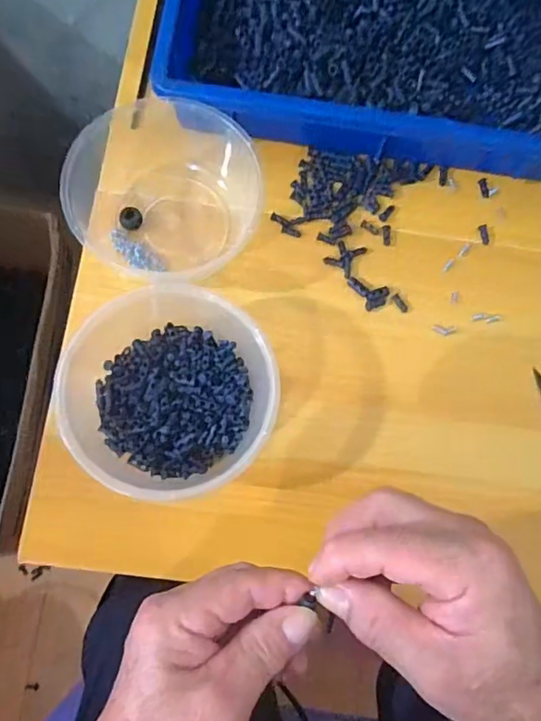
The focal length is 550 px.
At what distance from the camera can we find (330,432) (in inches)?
16.38

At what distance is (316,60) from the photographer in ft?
1.534

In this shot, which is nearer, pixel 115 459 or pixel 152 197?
pixel 115 459

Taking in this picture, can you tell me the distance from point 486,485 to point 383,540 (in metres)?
0.222

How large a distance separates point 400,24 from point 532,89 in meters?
0.126

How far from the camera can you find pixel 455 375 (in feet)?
1.414

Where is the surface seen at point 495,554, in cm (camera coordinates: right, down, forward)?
(9.3, 8.0, 22.0)

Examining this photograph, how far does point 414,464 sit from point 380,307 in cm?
12.8

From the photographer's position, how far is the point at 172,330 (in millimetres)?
410

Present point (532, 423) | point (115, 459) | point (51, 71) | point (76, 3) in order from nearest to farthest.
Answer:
point (115, 459) < point (532, 423) < point (76, 3) < point (51, 71)

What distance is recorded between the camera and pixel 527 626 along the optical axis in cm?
21.6

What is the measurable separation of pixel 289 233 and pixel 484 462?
9.44 inches

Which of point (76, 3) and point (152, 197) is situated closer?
point (152, 197)

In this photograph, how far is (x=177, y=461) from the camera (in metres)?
0.384

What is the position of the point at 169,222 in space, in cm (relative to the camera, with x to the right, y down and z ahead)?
(-8.2, -11.1, 45.9)

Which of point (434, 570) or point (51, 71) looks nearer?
point (434, 570)

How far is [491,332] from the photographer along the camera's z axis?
43.9 cm

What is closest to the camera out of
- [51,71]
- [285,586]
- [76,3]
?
[285,586]

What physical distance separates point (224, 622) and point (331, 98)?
40.7cm

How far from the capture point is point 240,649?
237 mm

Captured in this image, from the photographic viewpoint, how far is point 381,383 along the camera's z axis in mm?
427

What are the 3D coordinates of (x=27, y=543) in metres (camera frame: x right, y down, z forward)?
(-0.174, 0.132, 0.383)

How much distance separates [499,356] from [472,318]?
0.037 metres
